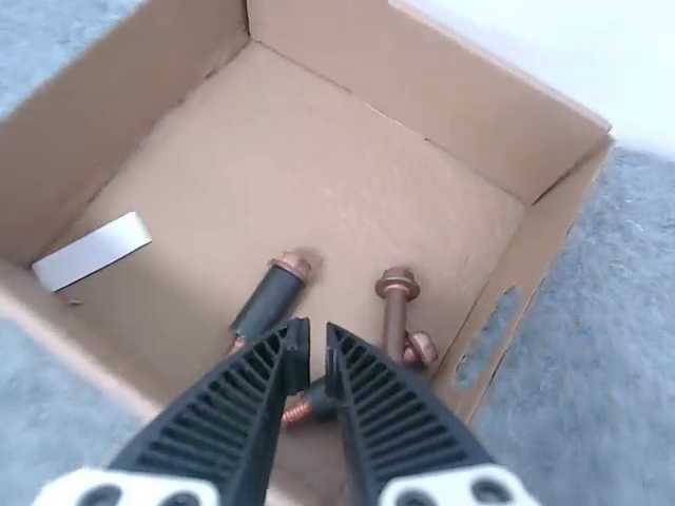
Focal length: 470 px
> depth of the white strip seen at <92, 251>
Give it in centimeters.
about 22.0 centimeters
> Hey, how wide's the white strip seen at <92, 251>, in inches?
about 0.8 inches
